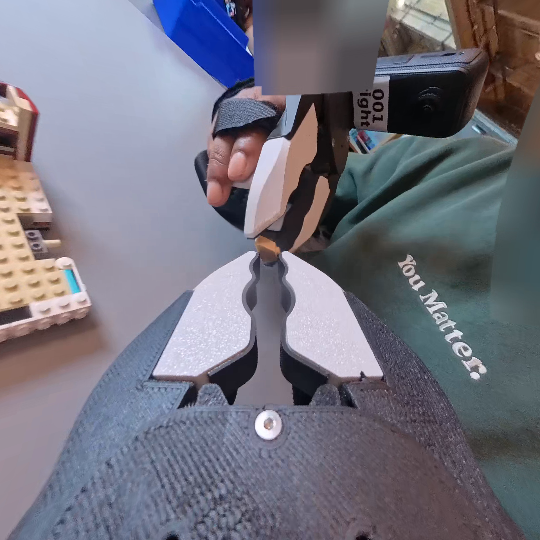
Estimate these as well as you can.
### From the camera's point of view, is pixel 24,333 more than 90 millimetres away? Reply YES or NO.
YES

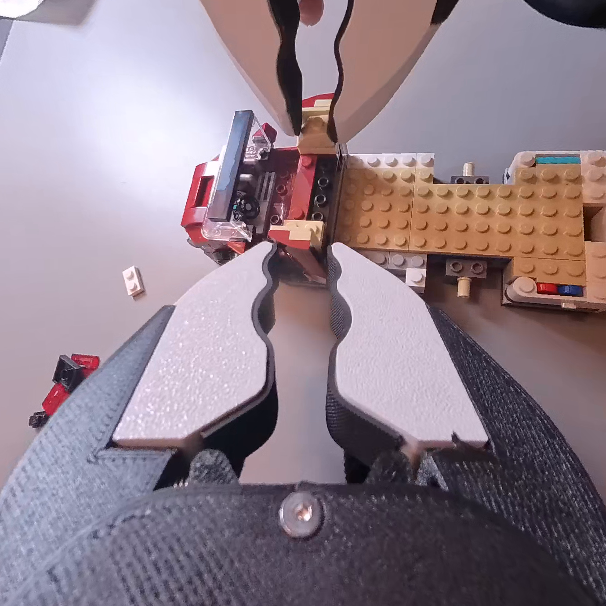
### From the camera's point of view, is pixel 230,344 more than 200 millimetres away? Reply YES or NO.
NO

